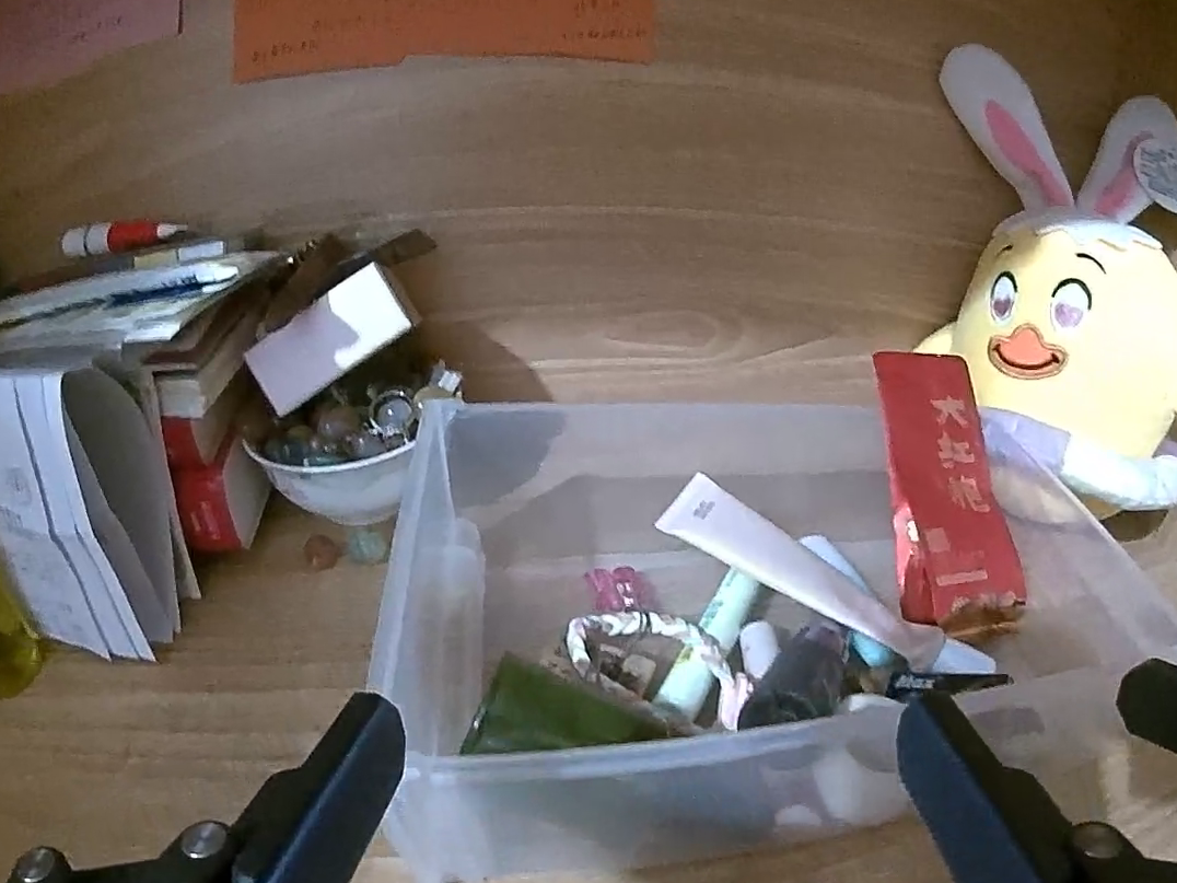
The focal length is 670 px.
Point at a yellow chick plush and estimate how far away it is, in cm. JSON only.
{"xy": [1080, 359], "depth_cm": 27.8}
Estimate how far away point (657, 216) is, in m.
0.329
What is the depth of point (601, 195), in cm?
31.5
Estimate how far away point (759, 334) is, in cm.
38.4
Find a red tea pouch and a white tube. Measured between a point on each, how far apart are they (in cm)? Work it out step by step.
Red tea pouch: pixel (948, 490), depth ≈ 27.4 cm
White tube: pixel (795, 567), depth ≈ 25.2 cm
Offset in the image plane ≈ 8.1 cm
Depth offset = 27.4 - 25.2 = 2.2 cm
Total distance = √(offset in the image plane² + depth offset²) = √(8.1² + 2.2²) = 8.4 cm
